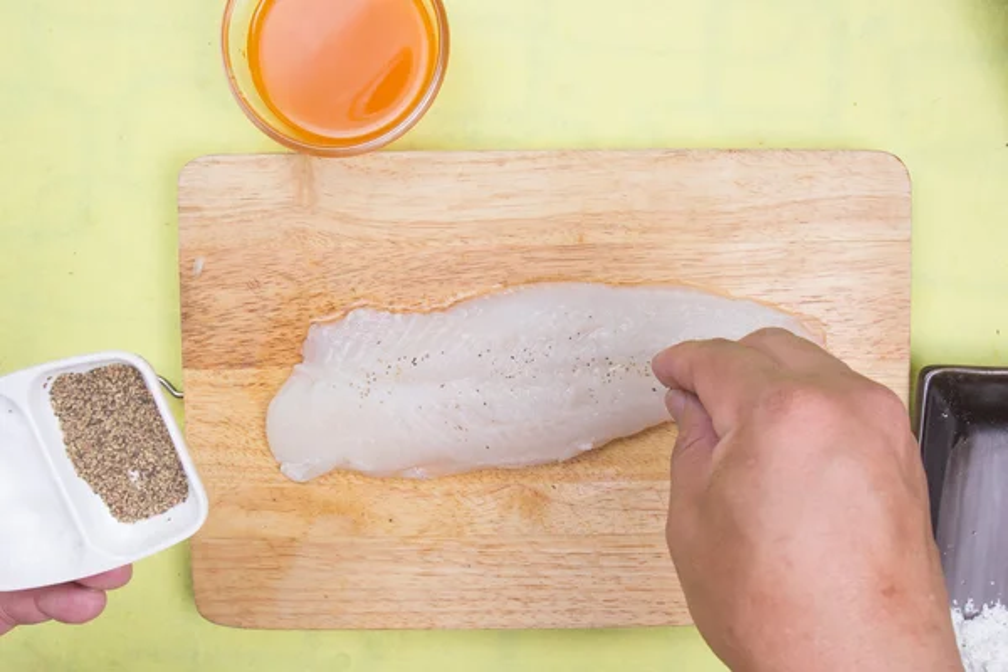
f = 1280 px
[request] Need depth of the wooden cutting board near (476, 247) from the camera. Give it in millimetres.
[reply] ~589 millimetres.
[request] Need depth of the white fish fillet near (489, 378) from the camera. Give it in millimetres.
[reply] ~590 millimetres.
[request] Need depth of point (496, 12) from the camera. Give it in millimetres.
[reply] ~610 millimetres.
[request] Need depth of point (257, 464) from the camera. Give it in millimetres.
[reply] ~594 millimetres.
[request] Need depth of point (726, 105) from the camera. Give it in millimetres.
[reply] ~610 millimetres.
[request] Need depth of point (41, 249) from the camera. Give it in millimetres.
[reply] ~618 millimetres.
